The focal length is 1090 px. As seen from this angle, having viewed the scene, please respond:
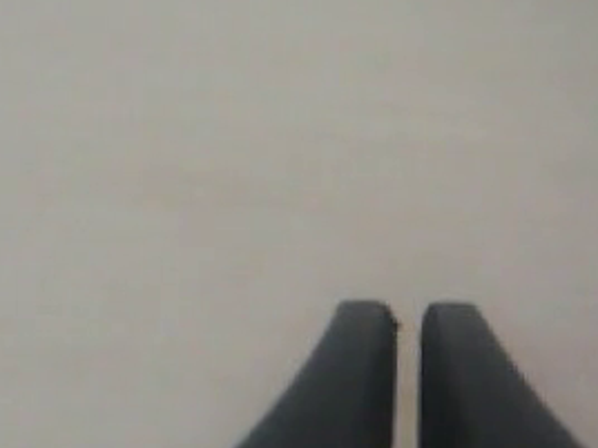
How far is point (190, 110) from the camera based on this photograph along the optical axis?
478 millimetres

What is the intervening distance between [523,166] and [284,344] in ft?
0.446

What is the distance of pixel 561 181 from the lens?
43.5 centimetres

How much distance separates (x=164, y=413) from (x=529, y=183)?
0.173m

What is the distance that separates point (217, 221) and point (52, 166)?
2.97 inches

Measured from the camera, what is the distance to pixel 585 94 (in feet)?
1.589

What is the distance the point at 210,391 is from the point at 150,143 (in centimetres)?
13.8

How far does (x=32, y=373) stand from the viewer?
36.5cm

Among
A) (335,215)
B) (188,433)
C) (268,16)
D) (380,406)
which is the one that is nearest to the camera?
(380,406)

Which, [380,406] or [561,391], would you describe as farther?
[561,391]

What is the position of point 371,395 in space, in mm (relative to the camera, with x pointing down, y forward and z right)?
(15, 96, 6)

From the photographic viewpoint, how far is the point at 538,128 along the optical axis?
0.465 m

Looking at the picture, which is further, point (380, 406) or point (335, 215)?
point (335, 215)

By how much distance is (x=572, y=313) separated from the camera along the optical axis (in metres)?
0.378

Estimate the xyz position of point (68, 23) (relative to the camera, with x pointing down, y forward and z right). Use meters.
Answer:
(-0.097, 0.537, -0.110)

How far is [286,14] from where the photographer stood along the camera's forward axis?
544mm

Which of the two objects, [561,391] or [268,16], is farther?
[268,16]

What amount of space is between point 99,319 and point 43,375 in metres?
0.027

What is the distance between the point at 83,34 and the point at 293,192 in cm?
15.9

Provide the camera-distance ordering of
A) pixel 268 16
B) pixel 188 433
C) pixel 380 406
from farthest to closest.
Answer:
pixel 268 16 > pixel 188 433 > pixel 380 406

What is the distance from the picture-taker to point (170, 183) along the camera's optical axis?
43.9 centimetres

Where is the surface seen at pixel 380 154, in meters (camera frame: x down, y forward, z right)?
(-0.028, 0.451, 0.033)

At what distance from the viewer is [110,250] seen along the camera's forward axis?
0.409 m
